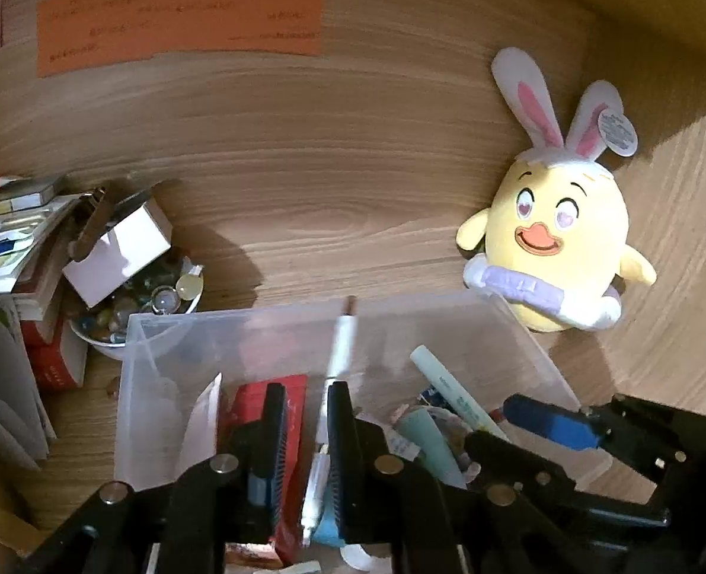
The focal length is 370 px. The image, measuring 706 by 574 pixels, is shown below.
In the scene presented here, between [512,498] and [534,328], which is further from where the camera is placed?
[534,328]

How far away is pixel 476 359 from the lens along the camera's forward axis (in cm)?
28.9

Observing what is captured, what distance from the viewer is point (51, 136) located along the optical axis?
0.180m

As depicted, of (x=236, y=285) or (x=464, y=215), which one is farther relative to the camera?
(x=464, y=215)

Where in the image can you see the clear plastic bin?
(169, 334)

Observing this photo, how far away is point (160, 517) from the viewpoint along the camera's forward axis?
0.196 feet

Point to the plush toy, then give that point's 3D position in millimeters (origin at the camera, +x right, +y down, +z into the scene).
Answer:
[559, 239], at (185, -43, 286)

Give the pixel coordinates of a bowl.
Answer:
(133,305)

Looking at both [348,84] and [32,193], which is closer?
[32,193]

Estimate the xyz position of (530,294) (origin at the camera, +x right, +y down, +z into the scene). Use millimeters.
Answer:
(154, 5, 288)

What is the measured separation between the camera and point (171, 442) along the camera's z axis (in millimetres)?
186

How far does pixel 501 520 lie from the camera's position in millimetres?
59

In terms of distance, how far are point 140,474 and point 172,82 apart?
0.246m

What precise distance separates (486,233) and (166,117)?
32.4cm

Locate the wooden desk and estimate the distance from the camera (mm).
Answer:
[341, 203], 328 mm

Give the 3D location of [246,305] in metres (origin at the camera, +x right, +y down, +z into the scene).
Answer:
(-0.100, 0.017, 0.334)

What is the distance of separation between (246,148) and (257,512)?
0.849ft

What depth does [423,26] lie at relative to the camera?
0.804ft

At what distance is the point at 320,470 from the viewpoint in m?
0.172

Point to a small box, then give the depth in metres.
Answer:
(121, 250), 0.194 metres

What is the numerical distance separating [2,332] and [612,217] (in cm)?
46.8

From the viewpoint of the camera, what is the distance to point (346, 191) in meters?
0.323
